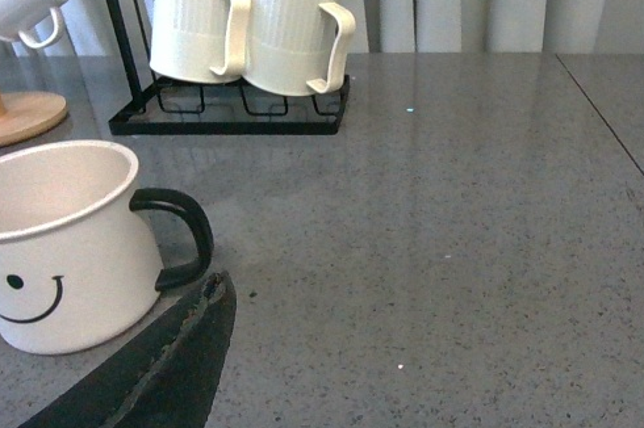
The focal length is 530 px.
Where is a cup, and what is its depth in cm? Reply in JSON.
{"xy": [65, 264], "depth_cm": 24.5}
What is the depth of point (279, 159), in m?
0.458
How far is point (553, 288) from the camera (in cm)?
31.7
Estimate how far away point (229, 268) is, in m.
0.336
